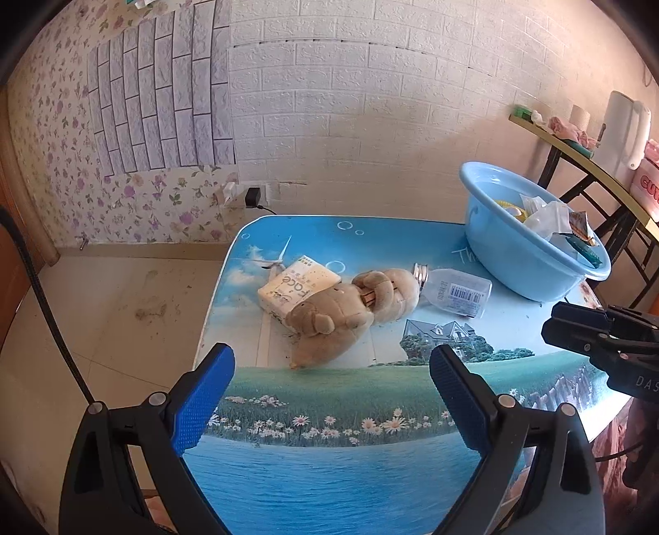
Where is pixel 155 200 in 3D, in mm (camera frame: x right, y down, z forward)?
(-708, -300, 810)

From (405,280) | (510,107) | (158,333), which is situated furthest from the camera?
(158,333)

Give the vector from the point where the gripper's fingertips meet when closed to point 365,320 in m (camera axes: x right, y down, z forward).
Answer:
(0.024, -0.003, 0.041)

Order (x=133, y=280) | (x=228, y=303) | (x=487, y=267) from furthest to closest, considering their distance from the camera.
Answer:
(x=133, y=280) > (x=487, y=267) > (x=228, y=303)

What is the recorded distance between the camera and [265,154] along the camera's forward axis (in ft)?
2.346

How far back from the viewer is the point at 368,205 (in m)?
0.853

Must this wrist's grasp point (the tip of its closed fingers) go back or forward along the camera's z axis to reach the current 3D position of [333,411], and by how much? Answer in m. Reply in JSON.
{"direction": "forward", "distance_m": 0.031}

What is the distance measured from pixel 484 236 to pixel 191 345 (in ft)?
2.887

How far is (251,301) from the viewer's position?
23.1 centimetres

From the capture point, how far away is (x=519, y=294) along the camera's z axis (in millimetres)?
243

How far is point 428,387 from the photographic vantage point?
17.5 cm

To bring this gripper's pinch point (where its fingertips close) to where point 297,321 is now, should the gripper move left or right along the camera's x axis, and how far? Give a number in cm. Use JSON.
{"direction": "left", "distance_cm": 2.3}

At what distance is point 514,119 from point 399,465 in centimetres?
92.6

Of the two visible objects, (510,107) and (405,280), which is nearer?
(405,280)

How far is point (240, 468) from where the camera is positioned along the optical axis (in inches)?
4.93

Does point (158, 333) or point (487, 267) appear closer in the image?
point (487, 267)

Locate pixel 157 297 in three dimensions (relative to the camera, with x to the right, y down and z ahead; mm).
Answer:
(-723, 93, 870)

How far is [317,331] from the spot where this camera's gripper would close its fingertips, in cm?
3.4

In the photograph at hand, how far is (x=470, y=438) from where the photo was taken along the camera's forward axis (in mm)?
62

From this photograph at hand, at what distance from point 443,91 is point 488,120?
0.186 m

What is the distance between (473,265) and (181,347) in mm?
882

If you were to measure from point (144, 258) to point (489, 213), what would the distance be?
136.1cm

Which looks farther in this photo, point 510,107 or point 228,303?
point 510,107

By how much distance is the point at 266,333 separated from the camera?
206 millimetres

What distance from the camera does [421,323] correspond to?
8.65 inches

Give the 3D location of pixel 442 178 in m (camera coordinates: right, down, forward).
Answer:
(0.377, -0.327, 0.759)

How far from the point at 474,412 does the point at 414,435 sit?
109mm
